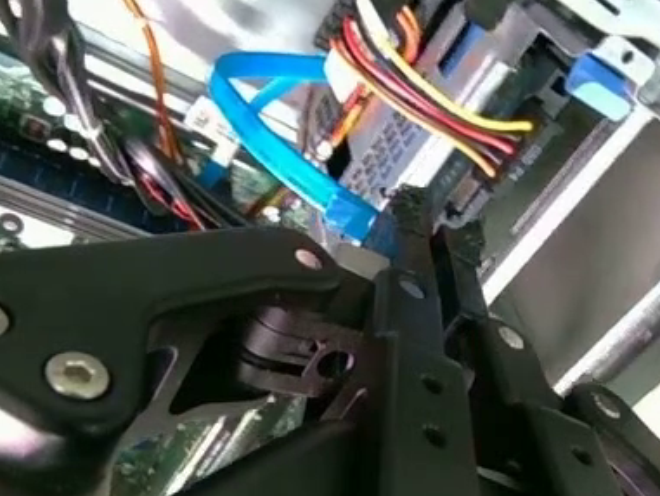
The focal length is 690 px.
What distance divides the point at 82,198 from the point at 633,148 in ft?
0.750

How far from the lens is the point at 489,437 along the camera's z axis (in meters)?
0.105

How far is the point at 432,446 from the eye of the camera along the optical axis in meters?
0.078

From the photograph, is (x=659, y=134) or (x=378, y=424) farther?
(x=659, y=134)

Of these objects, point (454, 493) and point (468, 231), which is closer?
point (454, 493)

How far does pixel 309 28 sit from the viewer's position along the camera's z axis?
314mm

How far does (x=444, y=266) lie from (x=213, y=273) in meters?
0.062

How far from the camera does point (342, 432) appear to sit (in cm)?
8.5

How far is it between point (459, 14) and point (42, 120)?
0.187 meters

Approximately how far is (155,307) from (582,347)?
0.172m

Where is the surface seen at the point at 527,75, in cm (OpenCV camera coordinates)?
(5.3, -4.6, 18.4)

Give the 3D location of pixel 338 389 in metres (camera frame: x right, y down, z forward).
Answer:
(0.001, 0.023, 0.111)

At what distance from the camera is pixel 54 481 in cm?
6.9

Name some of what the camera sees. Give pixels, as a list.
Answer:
- flat blue cable [272, 151]

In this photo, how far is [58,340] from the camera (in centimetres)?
7.4

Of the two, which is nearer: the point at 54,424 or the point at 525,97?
the point at 54,424

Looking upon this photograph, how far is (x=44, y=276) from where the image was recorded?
0.082 m

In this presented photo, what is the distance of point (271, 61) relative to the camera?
19.7 centimetres
